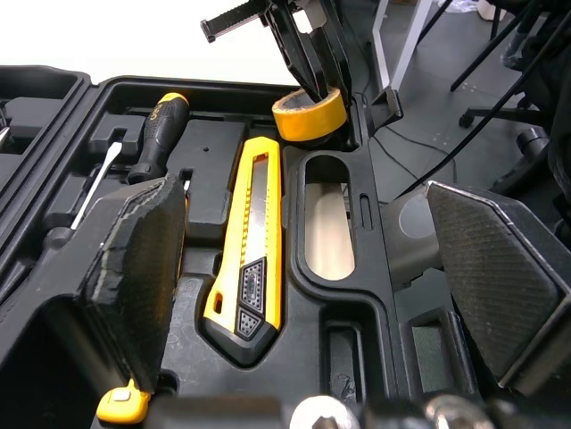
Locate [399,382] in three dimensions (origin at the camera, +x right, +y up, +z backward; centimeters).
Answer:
(4.6, -6.8, -13.9)

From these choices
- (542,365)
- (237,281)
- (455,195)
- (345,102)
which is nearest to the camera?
(542,365)

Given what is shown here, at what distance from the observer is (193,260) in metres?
0.177

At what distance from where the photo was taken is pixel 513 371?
6.6 centimetres

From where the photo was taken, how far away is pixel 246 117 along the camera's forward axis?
25.5 cm

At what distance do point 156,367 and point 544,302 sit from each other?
74 mm

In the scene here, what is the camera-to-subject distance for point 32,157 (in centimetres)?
19.4

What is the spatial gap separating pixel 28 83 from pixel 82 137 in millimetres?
84

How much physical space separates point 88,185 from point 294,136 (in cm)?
12.5

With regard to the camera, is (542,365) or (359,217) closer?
(542,365)

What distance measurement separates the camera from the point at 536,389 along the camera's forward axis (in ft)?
0.203

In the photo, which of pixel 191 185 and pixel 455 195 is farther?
pixel 191 185

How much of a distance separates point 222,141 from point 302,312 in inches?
4.77

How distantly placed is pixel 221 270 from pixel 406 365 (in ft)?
0.298

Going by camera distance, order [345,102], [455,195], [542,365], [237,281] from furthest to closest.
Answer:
[345,102], [237,281], [455,195], [542,365]

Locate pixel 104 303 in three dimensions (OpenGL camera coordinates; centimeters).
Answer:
(-2.8, -1.4, -5.4)

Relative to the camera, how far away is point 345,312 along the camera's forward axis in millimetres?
166

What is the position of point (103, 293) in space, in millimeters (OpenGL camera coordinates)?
(-29, -12, -54)

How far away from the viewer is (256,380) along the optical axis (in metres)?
0.139

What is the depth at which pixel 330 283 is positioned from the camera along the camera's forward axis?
0.164m

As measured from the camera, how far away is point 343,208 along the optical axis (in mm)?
215

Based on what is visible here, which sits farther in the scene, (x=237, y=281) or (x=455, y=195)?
(x=237, y=281)
